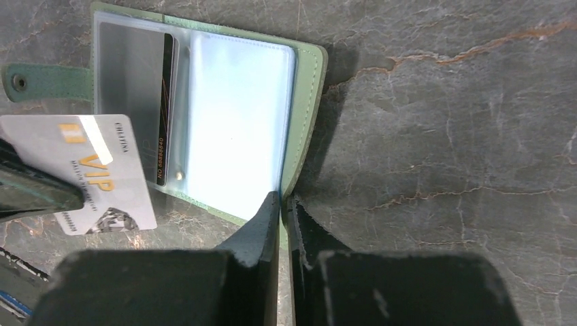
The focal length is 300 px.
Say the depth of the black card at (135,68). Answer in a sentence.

The depth of the black card at (135,68) is 16.2 centimetres.

